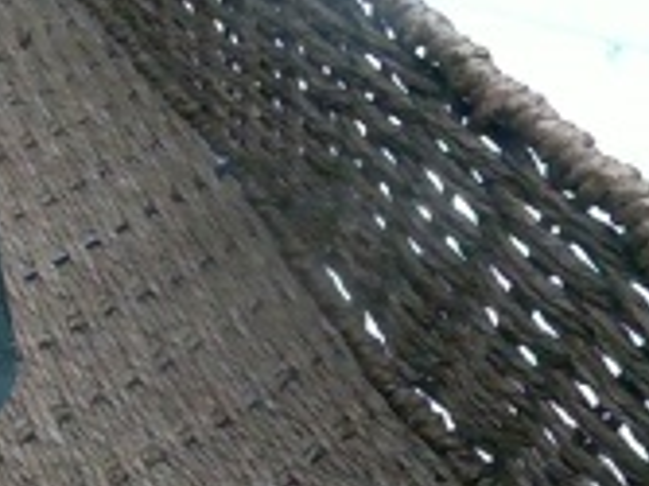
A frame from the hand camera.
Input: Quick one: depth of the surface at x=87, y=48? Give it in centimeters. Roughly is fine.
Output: 33
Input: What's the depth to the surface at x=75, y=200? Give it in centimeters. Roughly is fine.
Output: 29
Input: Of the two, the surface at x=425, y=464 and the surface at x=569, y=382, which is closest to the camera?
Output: surface at x=569, y=382
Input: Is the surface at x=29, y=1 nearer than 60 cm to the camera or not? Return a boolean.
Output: True
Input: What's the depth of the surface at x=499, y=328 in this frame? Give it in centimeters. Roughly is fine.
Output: 19
